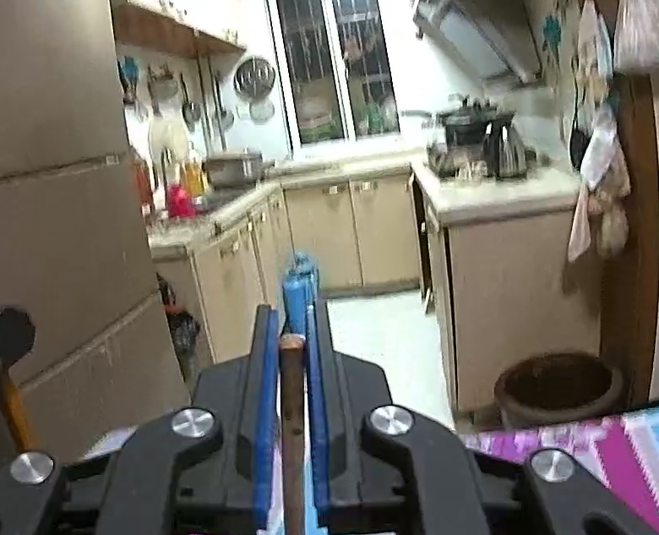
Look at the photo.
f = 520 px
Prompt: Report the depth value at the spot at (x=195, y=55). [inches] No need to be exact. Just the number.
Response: 121

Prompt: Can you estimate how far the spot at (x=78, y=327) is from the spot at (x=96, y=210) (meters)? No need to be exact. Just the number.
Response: 0.26

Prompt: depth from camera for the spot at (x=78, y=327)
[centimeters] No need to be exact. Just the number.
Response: 94

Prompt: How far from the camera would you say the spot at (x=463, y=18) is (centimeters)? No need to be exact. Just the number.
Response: 203

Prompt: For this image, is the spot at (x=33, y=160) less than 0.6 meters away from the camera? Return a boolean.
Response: False

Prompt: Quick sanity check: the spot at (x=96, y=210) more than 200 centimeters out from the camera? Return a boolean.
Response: False

